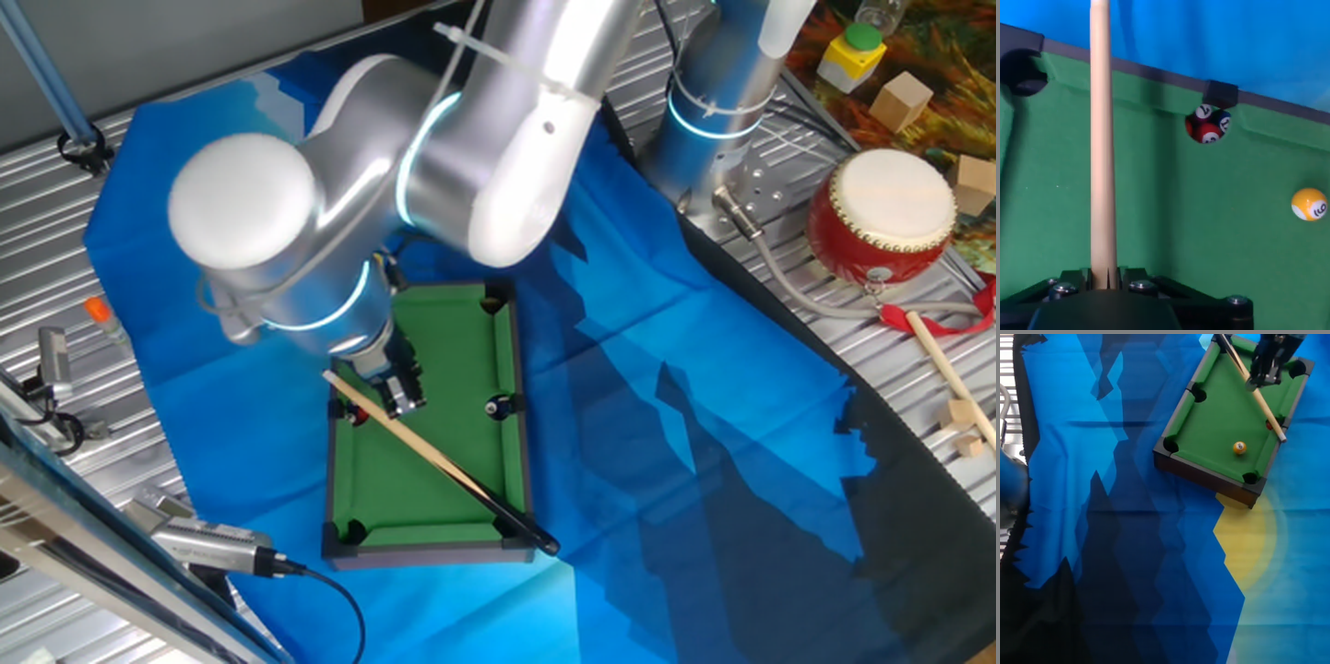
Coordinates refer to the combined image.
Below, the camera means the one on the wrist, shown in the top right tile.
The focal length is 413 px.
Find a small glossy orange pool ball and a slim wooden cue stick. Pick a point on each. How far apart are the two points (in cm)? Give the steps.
Small glossy orange pool ball: at (1311, 205), depth: about 31.5 cm
Slim wooden cue stick: at (1100, 137), depth: about 18.5 cm
Gap in the image plane: about 16.2 cm
Depth gap = 31.5 - 18.5 = 13.0 cm
Total distance = sqrt(gap in the image plane^2 + depth gap^2) = sqrt(16.2^2 + 13.0^2) = 20.8 cm
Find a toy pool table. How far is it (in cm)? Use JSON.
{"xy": [1154, 228], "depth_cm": 33.3}
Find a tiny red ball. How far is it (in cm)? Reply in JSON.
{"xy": [1209, 127], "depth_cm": 35.2}
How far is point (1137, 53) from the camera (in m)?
0.367
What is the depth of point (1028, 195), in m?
0.320
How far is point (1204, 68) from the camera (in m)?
0.374
